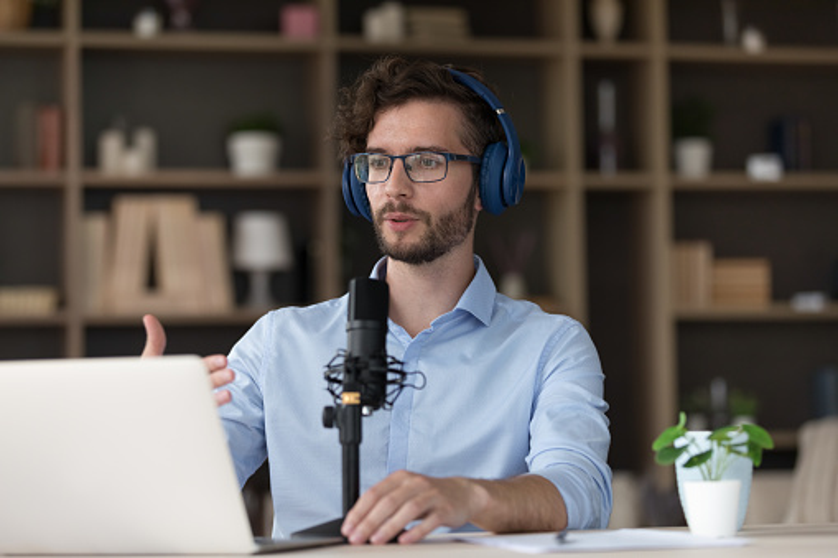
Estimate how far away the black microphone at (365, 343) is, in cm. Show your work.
Edge pixels: (369, 278), (365, 406)
True size across the view ≈ 15.0 cm
Size in pixels = √((369 - 365)² + (406 - 278)²) = 128 px
Focal length ≈ 1280 px
Distance = focal length × true size / size in pixels = 1280 × 15.0 / 128 = 150.0 cm
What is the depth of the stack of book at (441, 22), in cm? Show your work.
Edge pixels: (406, 24), (469, 24)
True size across the view ≈ 22.6 cm
Size in pixels = 469 - 406 = 63 px
Distance = focal length × true size / size in pixels = 1280 × 22.6 / 63 = 459.2 cm
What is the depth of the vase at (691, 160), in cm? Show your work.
Edge pixels: (693, 136), (693, 178)
True size across the view ≈ 15.4 cm
Size in pixels = 178 - 136 = 42 px
Distance = focal length × true size / size in pixels = 1280 × 15.4 / 42 = 469.3 cm
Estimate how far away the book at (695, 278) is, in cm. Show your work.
Edge pixels: (692, 240), (692, 308)
True size across the view ≈ 24.9 cm
Size in pixels = 308 - 240 = 68 px
Distance = focal length × true size / size in pixels = 1280 × 24.9 / 68 = 468.7 cm
